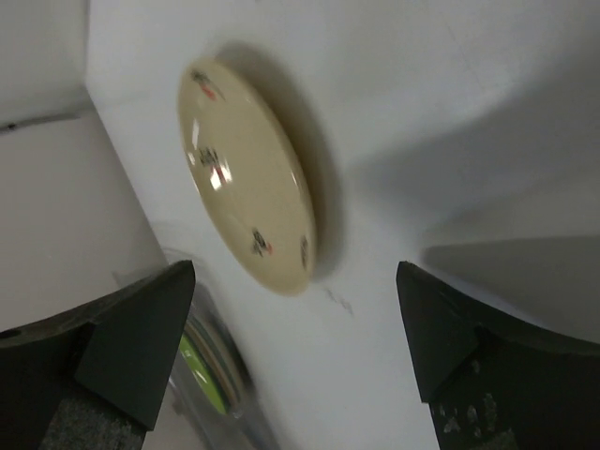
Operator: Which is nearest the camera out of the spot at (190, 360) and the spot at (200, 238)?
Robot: the spot at (200, 238)
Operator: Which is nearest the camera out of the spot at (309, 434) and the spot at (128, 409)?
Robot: the spot at (128, 409)
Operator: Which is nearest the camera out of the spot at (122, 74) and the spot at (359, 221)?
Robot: the spot at (359, 221)
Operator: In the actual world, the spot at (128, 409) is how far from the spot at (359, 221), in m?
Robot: approximately 0.116 m
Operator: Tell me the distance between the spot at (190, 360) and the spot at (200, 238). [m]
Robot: approximately 0.191 m
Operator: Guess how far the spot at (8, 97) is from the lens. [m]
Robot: approximately 0.561 m
